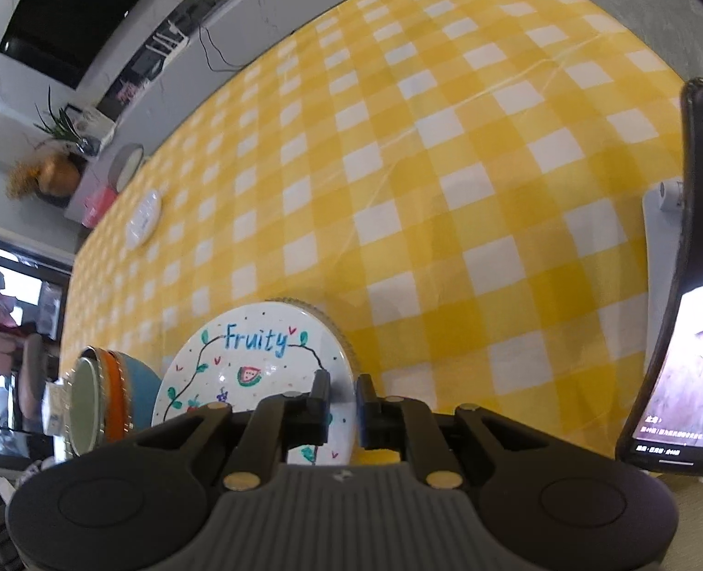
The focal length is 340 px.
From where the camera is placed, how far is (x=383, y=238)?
8.85 inches

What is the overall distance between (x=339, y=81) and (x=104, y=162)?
6.861 ft

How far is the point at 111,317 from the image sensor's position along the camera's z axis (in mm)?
450

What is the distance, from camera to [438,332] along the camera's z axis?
188mm

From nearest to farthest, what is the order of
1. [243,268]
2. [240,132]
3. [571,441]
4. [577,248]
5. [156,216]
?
1. [571,441]
2. [577,248]
3. [243,268]
4. [240,132]
5. [156,216]

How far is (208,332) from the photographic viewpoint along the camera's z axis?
0.201 meters

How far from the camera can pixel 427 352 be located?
7.43 inches

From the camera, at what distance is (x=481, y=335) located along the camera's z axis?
175 millimetres

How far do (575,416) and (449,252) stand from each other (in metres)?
0.117

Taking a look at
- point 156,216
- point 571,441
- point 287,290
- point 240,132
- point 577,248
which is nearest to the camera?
point 571,441

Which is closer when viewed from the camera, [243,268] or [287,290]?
[287,290]

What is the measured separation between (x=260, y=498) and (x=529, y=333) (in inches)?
6.16

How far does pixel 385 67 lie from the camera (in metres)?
0.272

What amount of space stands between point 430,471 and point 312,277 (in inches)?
7.85

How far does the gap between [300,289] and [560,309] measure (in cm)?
17.4

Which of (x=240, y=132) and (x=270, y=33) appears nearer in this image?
(x=240, y=132)

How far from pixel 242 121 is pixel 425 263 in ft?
1.016

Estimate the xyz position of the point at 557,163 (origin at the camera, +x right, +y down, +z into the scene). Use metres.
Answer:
(0.125, -0.075, 0.174)

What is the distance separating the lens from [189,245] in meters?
0.357

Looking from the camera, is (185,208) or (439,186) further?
(185,208)

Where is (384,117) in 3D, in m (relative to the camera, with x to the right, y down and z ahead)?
(0.027, -0.136, 0.255)

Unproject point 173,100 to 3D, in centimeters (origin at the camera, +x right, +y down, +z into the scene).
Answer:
(-91.4, -97.0, 142.5)

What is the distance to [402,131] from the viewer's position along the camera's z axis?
241 mm
